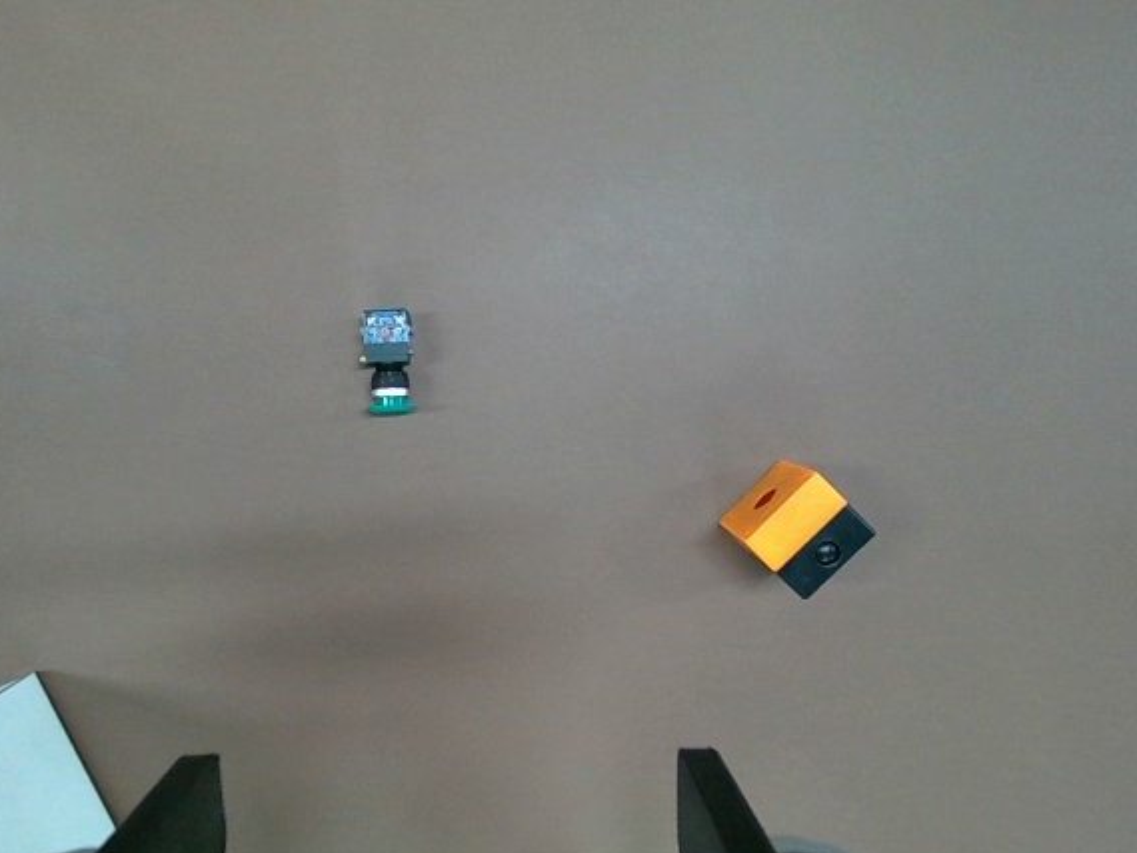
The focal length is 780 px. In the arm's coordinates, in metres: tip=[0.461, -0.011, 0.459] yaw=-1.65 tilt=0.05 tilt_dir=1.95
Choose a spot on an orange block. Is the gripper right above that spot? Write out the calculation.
Orange block: at (796, 524)
Spot straight below the gripper: (507, 477)
Gap right in the picture ~ 0.208 m
Gap up in the picture ~ -0.025 m
Picture right, in the arm's axes = (cos(yaw), sin(yaw)) = (cos(-1.65), sin(-1.65)) = (-0.079, -0.997)
Picture up, in the arm's axes = (-sin(yaw), cos(yaw)) = (0.997, -0.079)
Move = gap right * picture right + gap up * picture up = 0.208 * (-0.079, -0.997) + (-0.025) * (0.997, -0.079) = (-0.041, -0.205) m
Target = tip + move = (0.461, -0.011) + (-0.041, -0.205) = (0.420, -0.216) m
Length of the move = sqrt((-0.041)**2 + (-0.205)**2) = 0.209 m
Lined up (within 0.02 m)? 0.209 >= 0.02, so no
